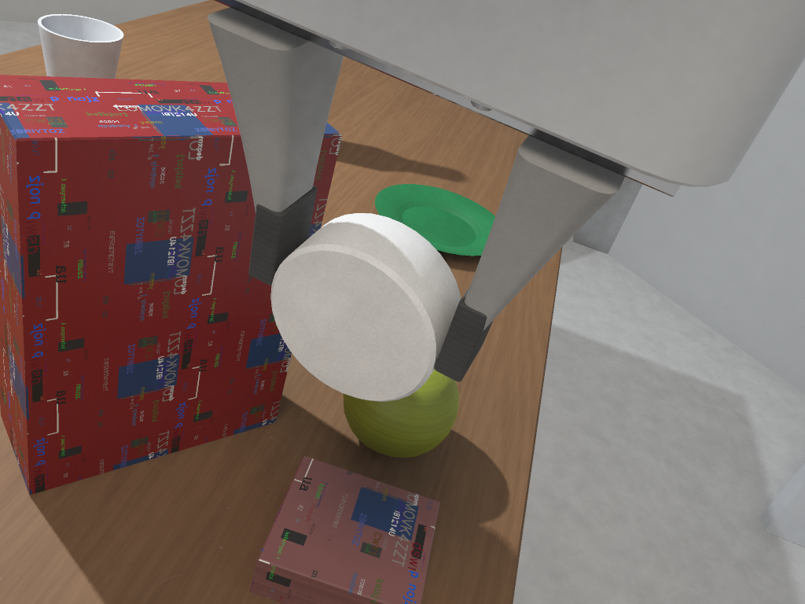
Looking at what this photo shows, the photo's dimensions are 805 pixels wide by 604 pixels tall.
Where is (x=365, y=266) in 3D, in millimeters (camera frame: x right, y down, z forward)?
(-10, -9, 184)

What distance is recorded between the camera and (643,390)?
216.9 cm

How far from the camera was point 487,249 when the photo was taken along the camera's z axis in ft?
0.540

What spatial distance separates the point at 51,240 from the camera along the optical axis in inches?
11.73

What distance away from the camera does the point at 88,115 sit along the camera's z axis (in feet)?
0.977

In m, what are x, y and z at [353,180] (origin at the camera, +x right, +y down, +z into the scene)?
(-0.056, -0.139, 0.807)

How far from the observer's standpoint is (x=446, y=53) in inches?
5.44

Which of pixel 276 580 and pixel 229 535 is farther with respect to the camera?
pixel 229 535

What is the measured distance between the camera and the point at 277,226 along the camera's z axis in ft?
0.628

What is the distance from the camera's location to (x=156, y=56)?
963mm

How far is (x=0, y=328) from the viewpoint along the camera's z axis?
0.365 m

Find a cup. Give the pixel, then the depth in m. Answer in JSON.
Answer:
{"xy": [79, 52], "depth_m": 0.702}

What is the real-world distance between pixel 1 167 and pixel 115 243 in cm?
5.4

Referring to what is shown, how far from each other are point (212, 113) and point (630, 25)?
0.826ft

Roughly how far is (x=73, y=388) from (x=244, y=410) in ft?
0.372

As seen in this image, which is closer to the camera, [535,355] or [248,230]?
[248,230]

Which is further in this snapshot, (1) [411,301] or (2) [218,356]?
(2) [218,356]

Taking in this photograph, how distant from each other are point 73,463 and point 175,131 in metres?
0.196
